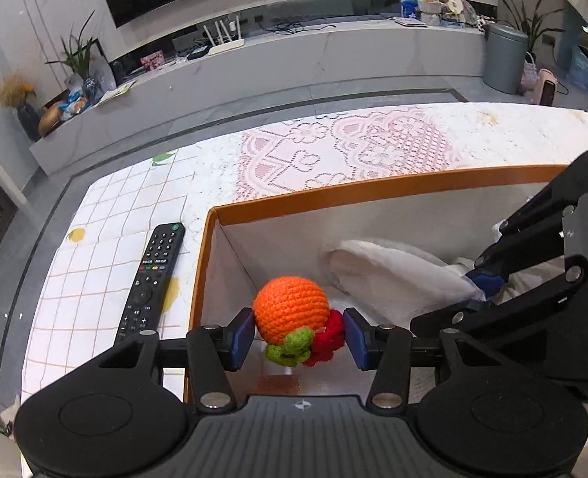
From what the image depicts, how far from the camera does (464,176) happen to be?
0.170m

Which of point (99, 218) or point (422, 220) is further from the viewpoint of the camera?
point (99, 218)

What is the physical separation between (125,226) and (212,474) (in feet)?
1.293

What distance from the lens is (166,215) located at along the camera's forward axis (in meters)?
0.358

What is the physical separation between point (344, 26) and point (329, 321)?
5.295ft

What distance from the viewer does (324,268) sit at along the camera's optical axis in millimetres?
230

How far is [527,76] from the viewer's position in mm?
1093

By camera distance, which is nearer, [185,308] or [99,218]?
[185,308]

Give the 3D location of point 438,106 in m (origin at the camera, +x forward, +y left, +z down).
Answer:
(0.411, -0.238, -0.224)

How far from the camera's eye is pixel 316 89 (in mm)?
1380

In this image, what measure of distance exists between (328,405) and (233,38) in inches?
68.48

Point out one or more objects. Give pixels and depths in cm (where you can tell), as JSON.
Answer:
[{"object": "checked cloth", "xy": [106, 234], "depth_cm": 36.1}, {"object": "crocheted orange toy", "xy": [290, 311], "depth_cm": 13.2}, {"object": "green knitted leaf", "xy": [292, 346], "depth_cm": 12.7}, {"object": "orange-rimmed box", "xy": [341, 193], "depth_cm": 18.2}, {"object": "pink lace cloth", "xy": [341, 148]}, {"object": "black remote control", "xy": [153, 277], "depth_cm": 28.1}]

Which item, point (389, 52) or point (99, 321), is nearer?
point (99, 321)

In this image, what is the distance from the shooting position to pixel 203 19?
1247 millimetres

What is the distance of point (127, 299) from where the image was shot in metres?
0.267

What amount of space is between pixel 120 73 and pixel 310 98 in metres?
1.263

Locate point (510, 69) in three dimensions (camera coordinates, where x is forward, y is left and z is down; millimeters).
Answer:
(1070, -1167, -945)

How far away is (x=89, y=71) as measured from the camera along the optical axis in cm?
124.3
